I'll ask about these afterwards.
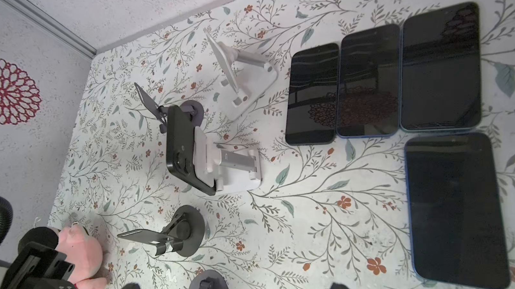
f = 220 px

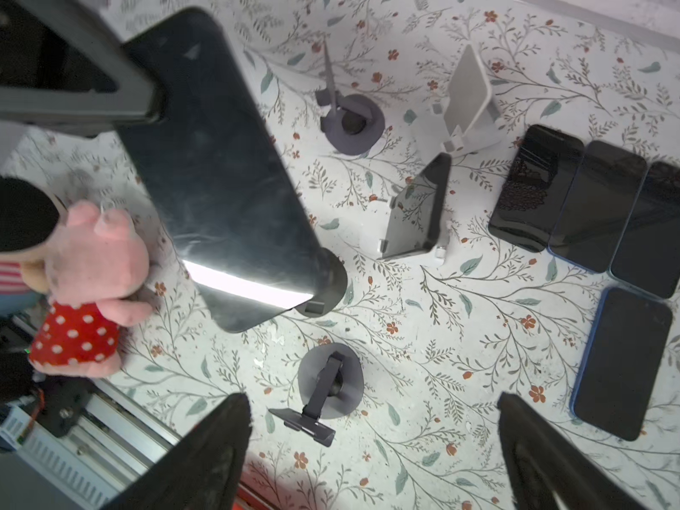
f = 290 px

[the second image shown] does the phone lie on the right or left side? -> right
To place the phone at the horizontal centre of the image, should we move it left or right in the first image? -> left
